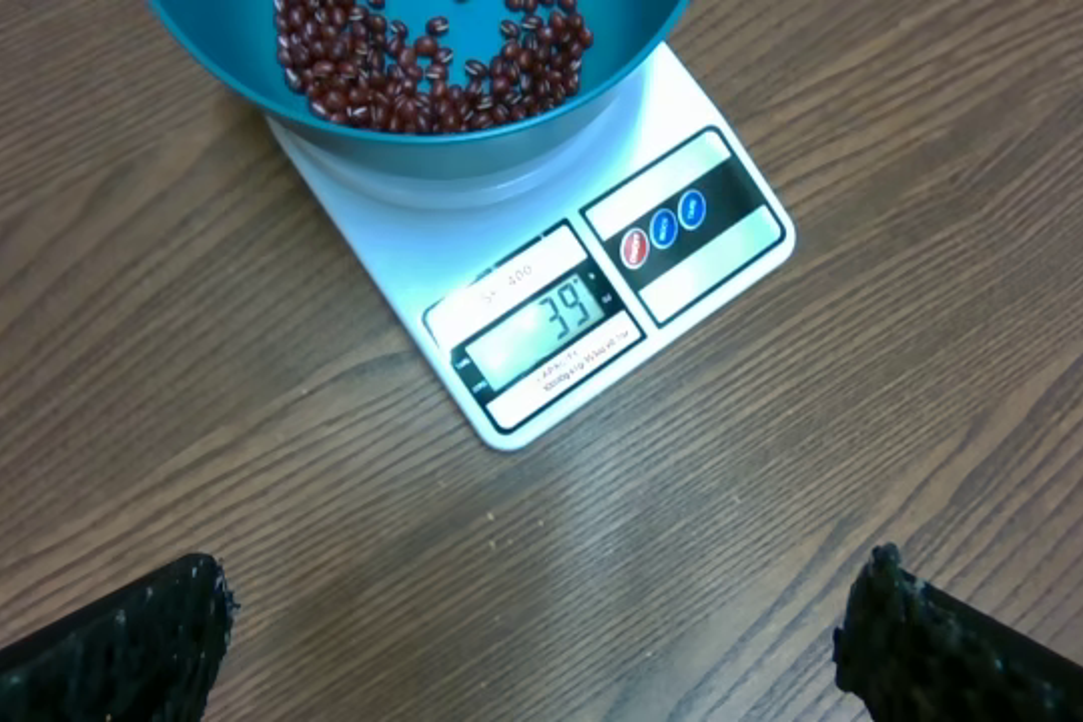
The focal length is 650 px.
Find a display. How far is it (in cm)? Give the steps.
Location: (538, 329)
Edge pixels: (480, 369), (591, 293)
Size in the image = √((591 − 480)² + (369 − 293)²) = 135 px
Real size ≈ 5.1 cm
Distance from the camera = focal length × real size / size in the image = 650 × 5.1 / 135 = 24.6 cm
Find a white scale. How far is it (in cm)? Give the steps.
Location: (556, 263)
Edge pixels: (384, 293), (695, 83)
Size in the image = √((695 − 384)² + (293 − 83)²) = 375 px
Real size ≈ 15.0 cm
Distance from the camera = focal length × real size / size in the image = 650 × 15.0 / 375 = 26.0 cm
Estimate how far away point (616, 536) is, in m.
0.254
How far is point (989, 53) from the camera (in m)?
0.300
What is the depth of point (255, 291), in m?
0.260
